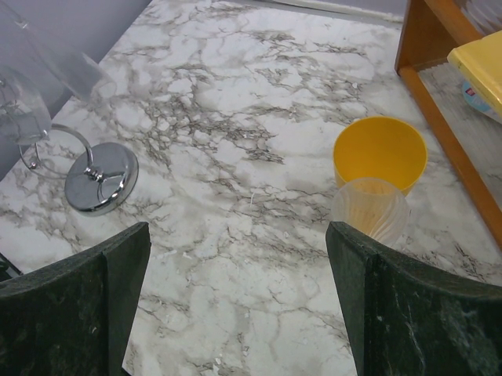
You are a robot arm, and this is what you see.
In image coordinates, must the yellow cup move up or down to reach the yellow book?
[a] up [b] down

a

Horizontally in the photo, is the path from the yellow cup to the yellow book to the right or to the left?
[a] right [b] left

a

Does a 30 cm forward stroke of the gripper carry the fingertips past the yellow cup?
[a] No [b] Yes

b

